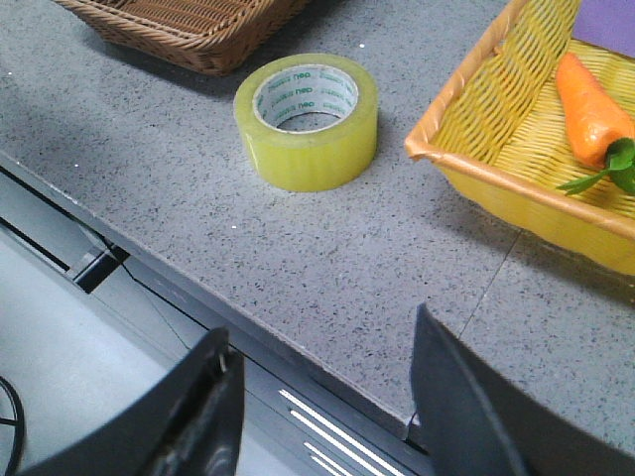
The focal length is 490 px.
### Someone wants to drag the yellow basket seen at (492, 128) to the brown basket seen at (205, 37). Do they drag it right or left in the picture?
Left.

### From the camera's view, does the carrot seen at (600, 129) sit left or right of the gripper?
Right.

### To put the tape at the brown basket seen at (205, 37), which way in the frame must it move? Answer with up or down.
Up.

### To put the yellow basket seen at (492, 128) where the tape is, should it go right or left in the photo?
Left.

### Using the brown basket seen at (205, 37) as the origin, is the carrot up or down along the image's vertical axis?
Down.

